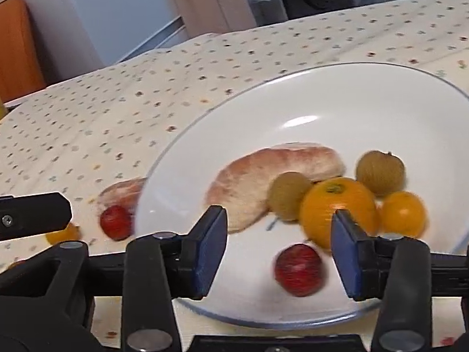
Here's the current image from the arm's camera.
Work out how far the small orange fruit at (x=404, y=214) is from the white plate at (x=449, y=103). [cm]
8.3 cm
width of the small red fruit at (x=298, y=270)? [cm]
2.4 cm
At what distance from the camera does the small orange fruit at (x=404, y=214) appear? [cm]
19.8 cm
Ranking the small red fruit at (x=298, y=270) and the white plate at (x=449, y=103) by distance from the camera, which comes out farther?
the white plate
